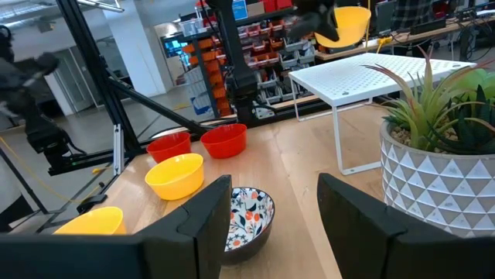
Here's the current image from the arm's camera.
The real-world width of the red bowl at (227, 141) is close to 0.104 m.
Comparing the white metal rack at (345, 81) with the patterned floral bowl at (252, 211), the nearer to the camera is the patterned floral bowl.
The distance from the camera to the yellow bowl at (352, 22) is 0.522 m.
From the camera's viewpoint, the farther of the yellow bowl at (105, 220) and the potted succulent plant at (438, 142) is the yellow bowl.
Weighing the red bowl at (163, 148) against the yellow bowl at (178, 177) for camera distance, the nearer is the yellow bowl.
